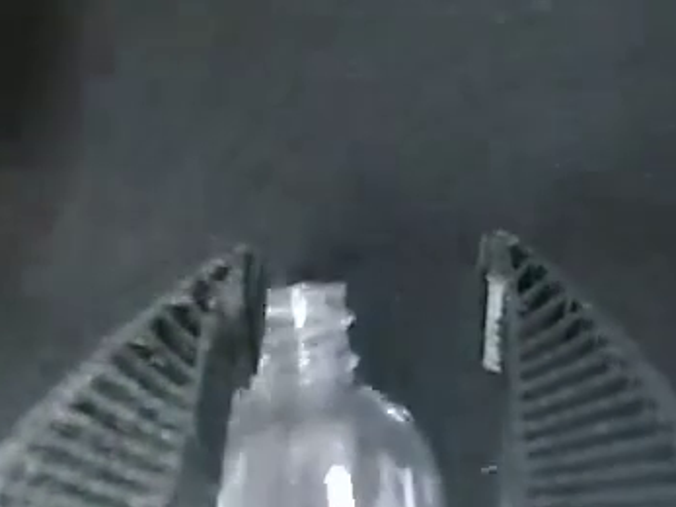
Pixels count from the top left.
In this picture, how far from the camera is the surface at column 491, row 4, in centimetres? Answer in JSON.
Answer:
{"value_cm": 15.5}
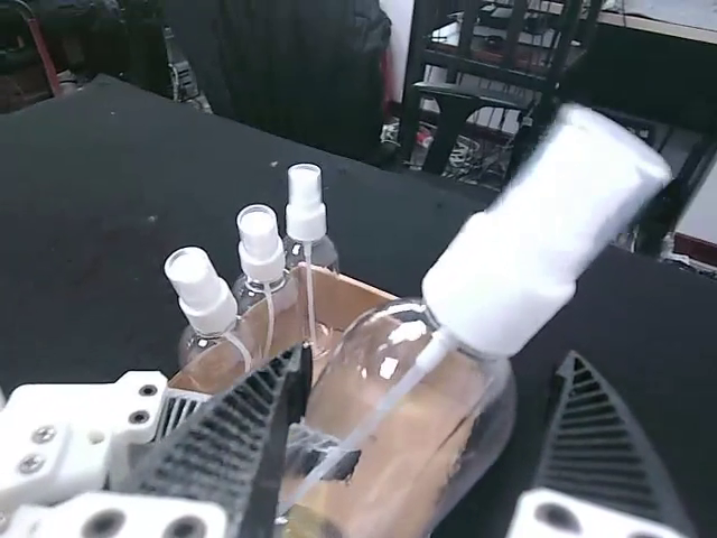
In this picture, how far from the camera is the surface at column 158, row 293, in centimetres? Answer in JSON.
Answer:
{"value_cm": 38.9}
